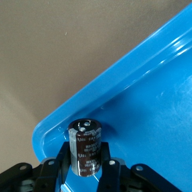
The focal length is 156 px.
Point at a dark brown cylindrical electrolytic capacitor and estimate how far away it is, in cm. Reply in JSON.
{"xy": [84, 147], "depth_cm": 13.0}
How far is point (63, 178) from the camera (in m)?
0.125
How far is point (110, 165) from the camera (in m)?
0.114
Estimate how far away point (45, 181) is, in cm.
8.9
